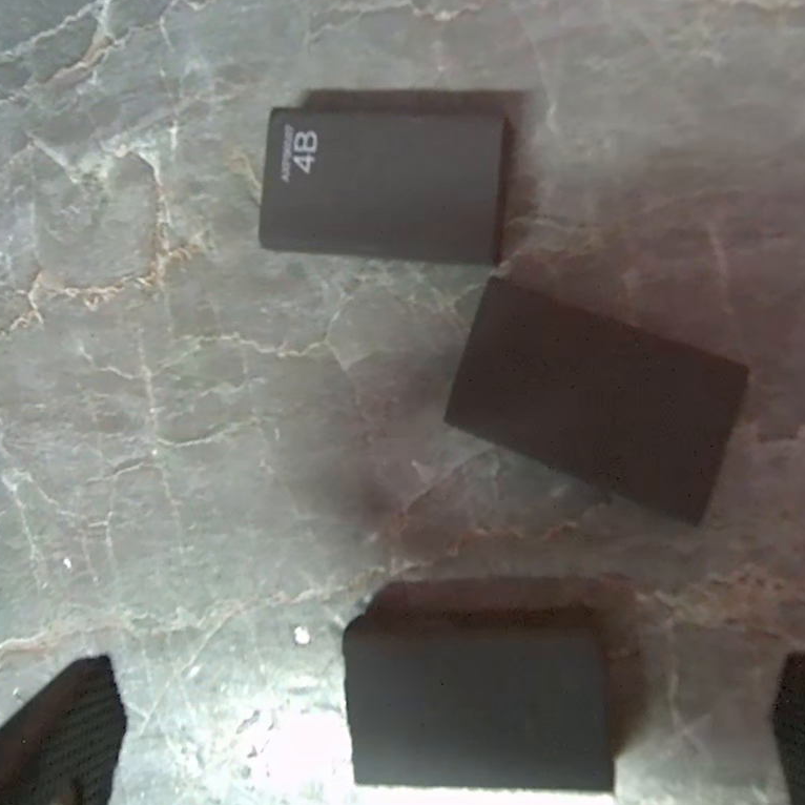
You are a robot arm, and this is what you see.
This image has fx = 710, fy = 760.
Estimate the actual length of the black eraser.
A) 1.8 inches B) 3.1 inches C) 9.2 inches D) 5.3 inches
A) 1.8 inches
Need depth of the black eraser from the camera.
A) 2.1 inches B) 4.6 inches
B) 4.6 inches
